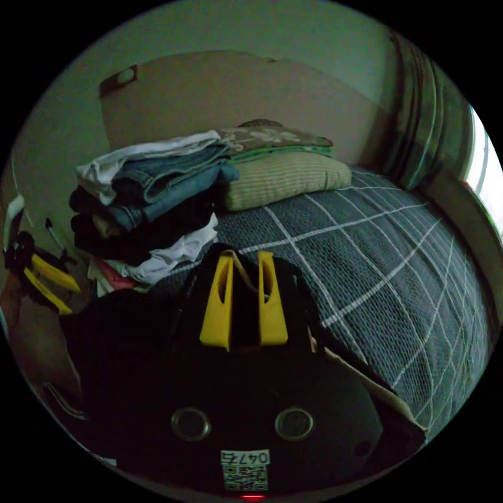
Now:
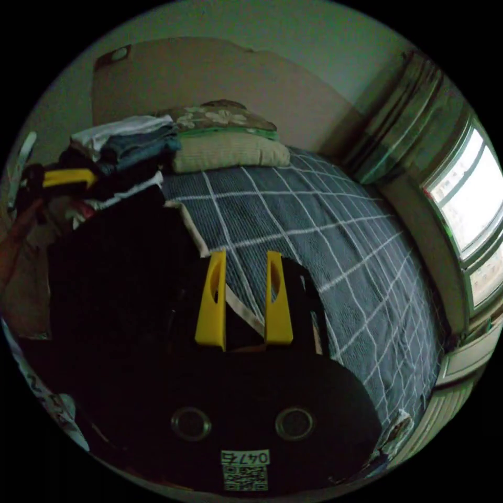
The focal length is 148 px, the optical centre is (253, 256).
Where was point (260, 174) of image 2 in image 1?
[328, 201]
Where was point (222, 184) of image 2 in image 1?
[296, 221]
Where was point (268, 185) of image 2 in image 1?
[343, 214]
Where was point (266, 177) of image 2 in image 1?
[337, 204]
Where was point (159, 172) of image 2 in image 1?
[213, 214]
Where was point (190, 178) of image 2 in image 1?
[253, 217]
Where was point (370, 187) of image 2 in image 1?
[415, 191]
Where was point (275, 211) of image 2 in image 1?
[366, 250]
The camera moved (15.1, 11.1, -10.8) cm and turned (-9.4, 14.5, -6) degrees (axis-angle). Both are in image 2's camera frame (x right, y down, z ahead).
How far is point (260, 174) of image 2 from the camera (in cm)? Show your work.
In image 1: (328, 201)
Lens distortion: too large to triangulate
Depth by eye ≈ 62.6 cm
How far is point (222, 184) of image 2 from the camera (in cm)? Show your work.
In image 1: (296, 221)
Lens distortion: too large to triangulate
Depth by eye ≈ 51.7 cm
